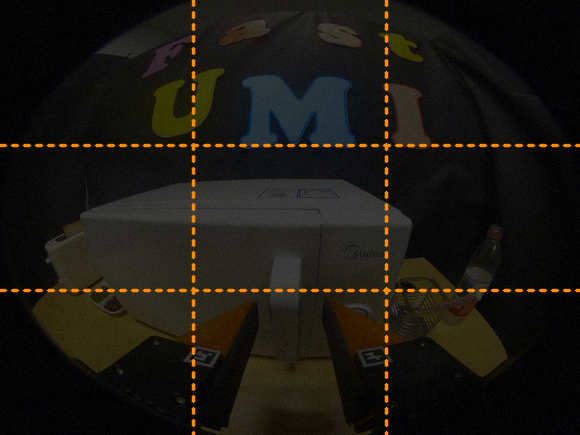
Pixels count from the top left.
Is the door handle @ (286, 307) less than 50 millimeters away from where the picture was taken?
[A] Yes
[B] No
B
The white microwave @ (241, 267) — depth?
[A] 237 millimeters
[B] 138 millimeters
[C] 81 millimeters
B
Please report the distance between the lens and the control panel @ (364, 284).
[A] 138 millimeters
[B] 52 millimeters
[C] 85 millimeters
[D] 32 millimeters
A
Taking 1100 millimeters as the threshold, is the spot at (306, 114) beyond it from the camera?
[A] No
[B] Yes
A
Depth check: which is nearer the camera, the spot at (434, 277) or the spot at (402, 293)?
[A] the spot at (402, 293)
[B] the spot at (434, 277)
A
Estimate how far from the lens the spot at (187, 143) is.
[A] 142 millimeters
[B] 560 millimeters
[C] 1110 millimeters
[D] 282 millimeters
B
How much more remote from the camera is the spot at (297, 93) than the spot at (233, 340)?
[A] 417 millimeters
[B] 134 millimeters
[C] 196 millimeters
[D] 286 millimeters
A
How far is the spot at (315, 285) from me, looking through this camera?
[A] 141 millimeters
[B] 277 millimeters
A
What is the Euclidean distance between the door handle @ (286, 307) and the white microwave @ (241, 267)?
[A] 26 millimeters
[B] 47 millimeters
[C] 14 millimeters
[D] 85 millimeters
B
